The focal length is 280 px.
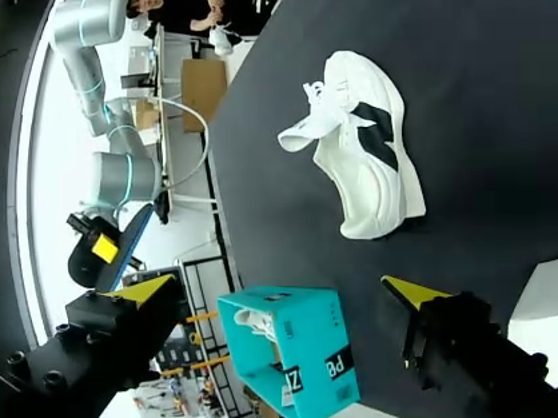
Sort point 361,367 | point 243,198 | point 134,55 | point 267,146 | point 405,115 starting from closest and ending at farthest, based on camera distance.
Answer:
point 405,115
point 361,367
point 267,146
point 243,198
point 134,55

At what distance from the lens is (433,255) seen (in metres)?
0.356

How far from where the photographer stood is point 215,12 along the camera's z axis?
1.335m

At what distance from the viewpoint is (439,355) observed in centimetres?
5.2

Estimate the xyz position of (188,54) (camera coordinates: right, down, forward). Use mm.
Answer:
(-1401, -2340, 3696)

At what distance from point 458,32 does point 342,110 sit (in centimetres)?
19.7

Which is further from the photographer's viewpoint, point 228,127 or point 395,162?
point 228,127

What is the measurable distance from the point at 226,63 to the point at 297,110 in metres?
2.906

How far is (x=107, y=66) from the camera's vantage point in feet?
10.362

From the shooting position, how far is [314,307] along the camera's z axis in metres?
0.528

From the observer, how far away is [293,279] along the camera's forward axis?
0.711 m

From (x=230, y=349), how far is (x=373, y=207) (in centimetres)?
69.8

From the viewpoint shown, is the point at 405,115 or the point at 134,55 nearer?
the point at 405,115

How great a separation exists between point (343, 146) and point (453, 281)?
0.797ft

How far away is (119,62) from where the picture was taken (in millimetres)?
3257

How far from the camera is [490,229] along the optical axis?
274 millimetres

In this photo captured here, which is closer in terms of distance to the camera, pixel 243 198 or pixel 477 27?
pixel 477 27

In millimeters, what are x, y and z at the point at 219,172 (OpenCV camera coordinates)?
(-237, -141, 1101)

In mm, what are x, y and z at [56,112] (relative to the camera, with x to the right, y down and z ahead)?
(-2914, -1143, 2669)

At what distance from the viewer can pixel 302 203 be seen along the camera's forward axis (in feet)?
2.052

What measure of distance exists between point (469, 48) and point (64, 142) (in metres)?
3.854

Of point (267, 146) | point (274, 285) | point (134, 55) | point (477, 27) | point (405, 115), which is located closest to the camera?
point (477, 27)

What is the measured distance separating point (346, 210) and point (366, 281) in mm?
173
